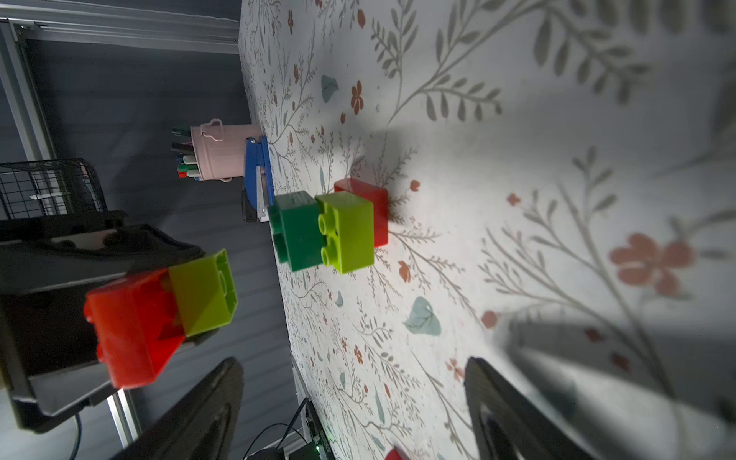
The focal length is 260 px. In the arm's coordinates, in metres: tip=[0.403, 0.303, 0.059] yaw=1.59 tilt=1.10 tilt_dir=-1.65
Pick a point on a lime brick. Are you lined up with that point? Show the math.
Lime brick: at (202, 293)
Spot straight below the gripper: (455, 328)
Offset right in the picture ≈ -0.057 m
Offset up in the picture ≈ 0.012 m
Picture right, in the arm's axes = (cos(yaw), sin(yaw)) = (cos(1.59), sin(1.59)) = (-0.019, 1.000)
Picture up, in the arm's axes = (-sin(yaw), cos(yaw)) = (-1.000, -0.019)
Move = offset right × picture right + offset up × picture up = -0.057 × (-0.019, 1.000) + 0.012 × (-1.000, -0.019) = (-0.011, -0.057) m
Target = tip + move = (0.403, 0.303) + (-0.011, -0.057) = (0.392, 0.246) m
Distance to move = √((-0.011)² + (-0.057)²) = 0.058 m
Lined up (within 0.02 m)? 0.058 ≥ 0.02, so no
